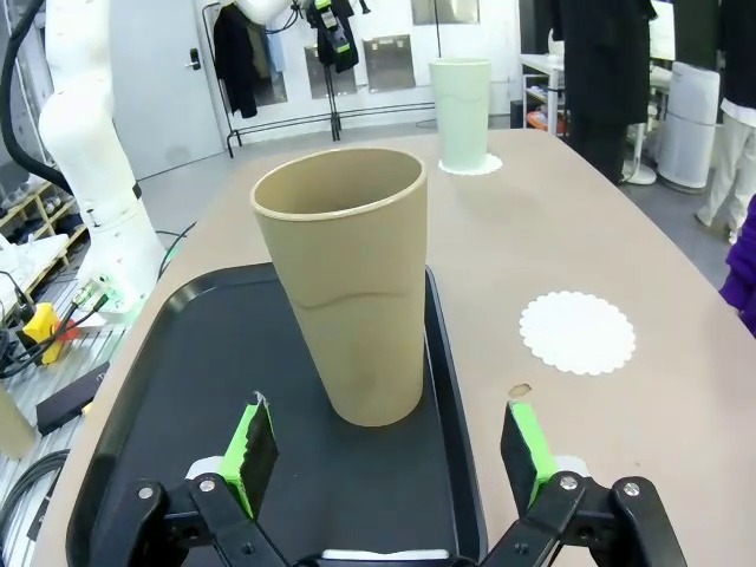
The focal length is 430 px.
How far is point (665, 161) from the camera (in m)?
2.366
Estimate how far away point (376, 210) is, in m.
0.168
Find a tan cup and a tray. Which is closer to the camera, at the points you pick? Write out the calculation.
Tan cup: at (343, 213), depth ≈ 16.5 cm
Tray: at (390, 489), depth ≈ 23.0 cm
Depths: 16.5 < 23.0
Closer: tan cup
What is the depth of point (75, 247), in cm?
264.2
